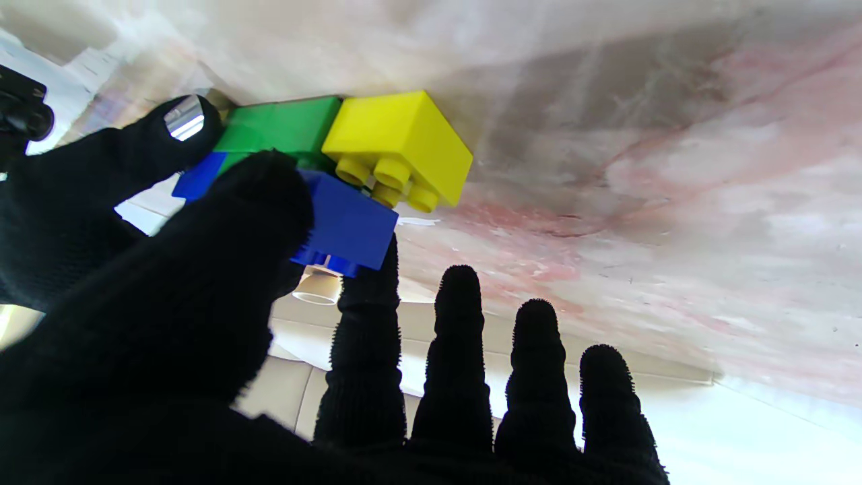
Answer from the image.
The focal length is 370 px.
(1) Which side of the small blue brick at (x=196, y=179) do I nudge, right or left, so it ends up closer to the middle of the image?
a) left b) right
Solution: a
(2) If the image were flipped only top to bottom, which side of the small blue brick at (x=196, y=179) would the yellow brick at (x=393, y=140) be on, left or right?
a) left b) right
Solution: b
